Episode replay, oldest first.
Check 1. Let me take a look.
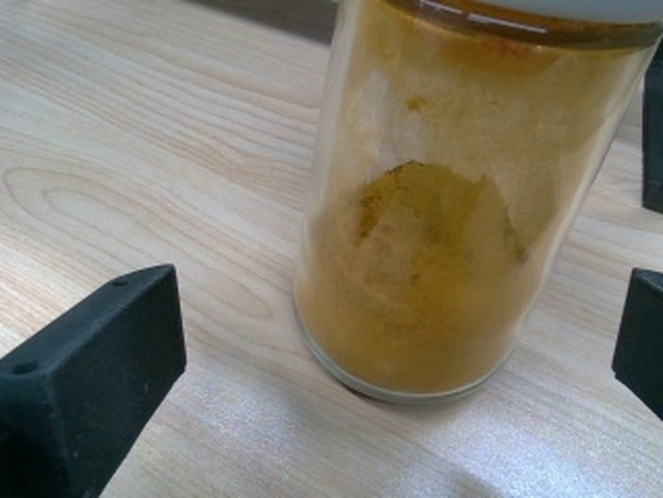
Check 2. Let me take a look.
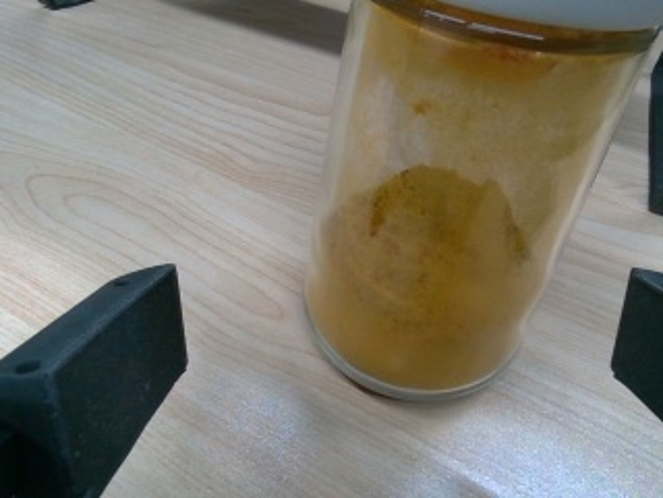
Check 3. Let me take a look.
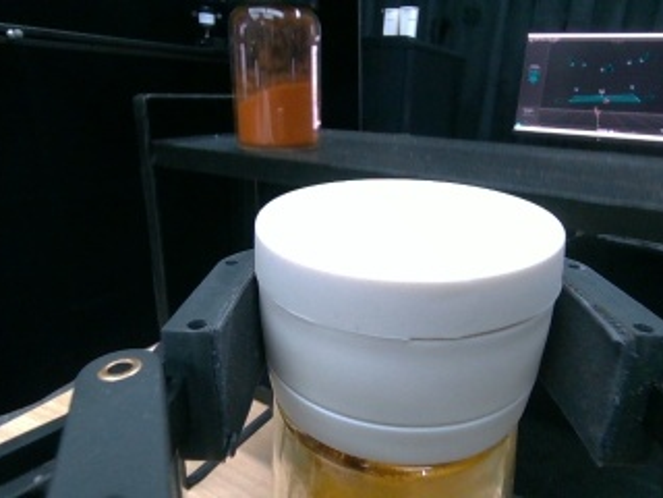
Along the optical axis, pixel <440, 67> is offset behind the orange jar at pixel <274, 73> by 157 centimetres.
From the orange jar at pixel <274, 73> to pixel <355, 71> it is 118 centimetres.
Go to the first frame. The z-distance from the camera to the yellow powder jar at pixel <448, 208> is 6 centimetres.
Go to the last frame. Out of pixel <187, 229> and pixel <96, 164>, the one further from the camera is pixel <187, 229>.
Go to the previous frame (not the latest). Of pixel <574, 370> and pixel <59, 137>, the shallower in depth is pixel <574, 370>.
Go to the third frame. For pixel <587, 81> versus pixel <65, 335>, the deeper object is pixel <587, 81>.
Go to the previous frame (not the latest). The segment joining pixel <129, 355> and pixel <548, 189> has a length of 6 centimetres.
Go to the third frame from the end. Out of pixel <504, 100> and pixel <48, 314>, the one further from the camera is pixel <48, 314>.
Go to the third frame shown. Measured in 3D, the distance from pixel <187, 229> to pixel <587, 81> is 159 centimetres.
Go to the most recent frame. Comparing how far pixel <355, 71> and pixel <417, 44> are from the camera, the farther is pixel <417, 44>.
